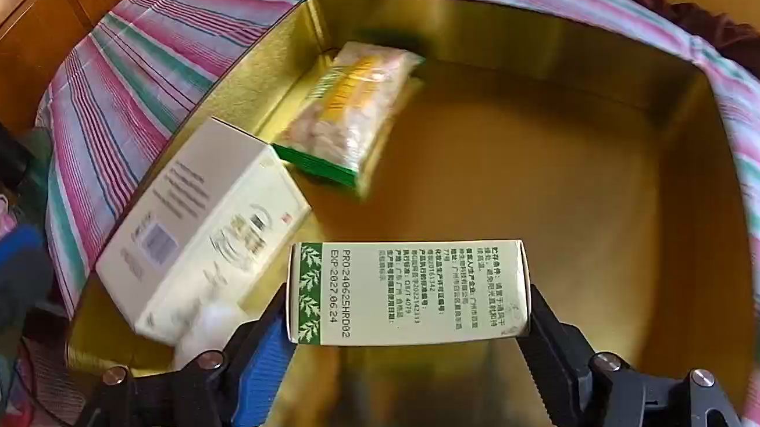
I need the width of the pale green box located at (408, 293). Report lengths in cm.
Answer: 2.9 centimeters.
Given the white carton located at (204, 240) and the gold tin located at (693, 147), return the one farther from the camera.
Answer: The gold tin.
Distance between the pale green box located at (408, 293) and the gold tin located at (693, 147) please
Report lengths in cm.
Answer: 18.7 centimeters.
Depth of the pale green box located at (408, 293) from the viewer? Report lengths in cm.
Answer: 9.7 centimeters.
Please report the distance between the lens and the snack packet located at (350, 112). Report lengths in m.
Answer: 0.186 meters.
